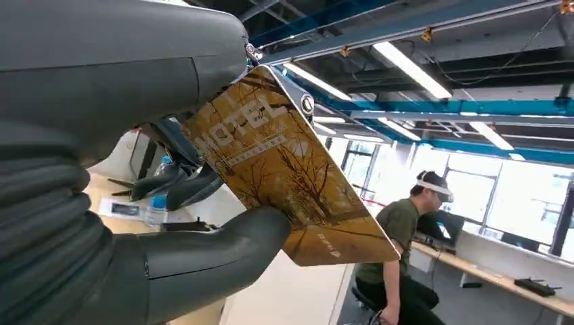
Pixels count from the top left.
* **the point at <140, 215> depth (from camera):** 1.046m
